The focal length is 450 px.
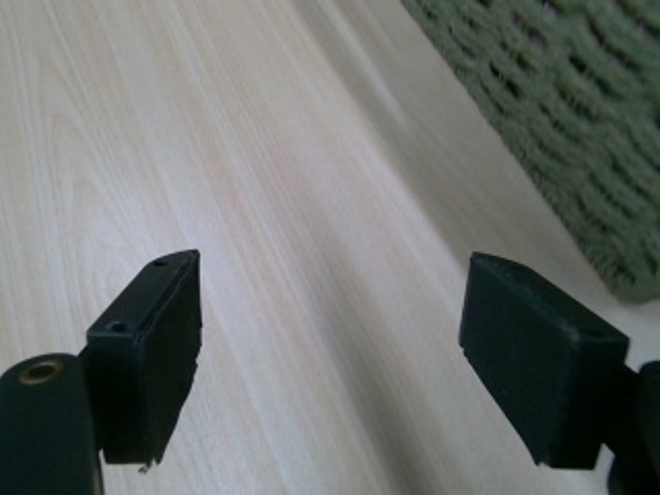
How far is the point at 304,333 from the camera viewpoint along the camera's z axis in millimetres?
171

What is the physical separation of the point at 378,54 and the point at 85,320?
174 mm

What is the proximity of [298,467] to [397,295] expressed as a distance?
71mm

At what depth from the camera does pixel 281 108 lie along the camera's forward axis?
203 millimetres

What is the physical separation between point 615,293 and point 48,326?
0.221 meters

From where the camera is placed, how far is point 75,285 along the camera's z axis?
186 millimetres

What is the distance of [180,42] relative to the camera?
220 millimetres

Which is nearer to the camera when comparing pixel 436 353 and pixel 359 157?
pixel 436 353

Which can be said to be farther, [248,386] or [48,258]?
[48,258]

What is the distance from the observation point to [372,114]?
0.197 m

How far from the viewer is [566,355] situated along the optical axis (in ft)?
0.233

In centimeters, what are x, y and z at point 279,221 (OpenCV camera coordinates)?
(-2.1, -1.1, 18.6)

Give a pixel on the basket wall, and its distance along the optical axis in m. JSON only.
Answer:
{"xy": [636, 133], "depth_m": 0.127}

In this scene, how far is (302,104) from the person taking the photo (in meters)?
0.202

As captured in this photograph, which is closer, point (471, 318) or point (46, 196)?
point (471, 318)

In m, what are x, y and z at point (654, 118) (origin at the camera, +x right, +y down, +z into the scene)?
(0.081, -0.032, 0.120)

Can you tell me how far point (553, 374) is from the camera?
0.242 feet

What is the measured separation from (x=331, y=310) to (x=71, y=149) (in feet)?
0.490
